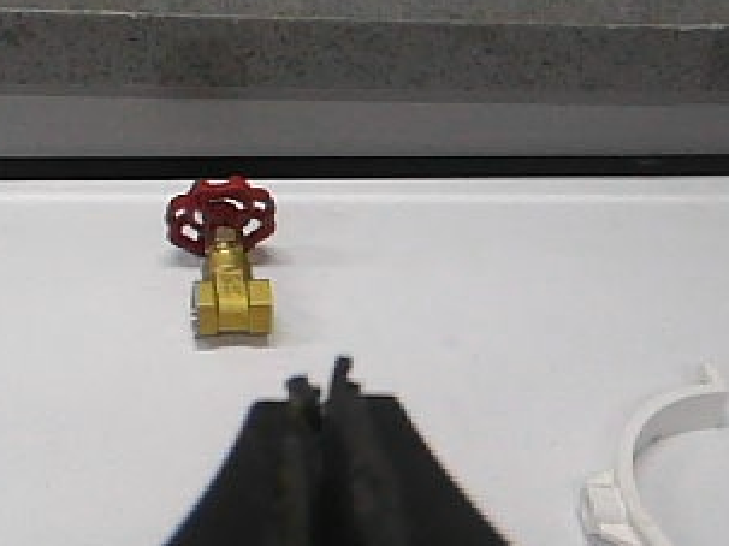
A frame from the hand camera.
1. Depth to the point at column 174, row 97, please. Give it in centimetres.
58.4
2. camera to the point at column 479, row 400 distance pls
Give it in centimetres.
50.6
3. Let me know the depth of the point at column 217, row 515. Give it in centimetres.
9.8
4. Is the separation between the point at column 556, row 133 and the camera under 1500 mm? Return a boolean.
true
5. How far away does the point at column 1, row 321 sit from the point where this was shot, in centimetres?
51.2
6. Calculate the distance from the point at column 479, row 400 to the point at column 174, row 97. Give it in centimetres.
21.6
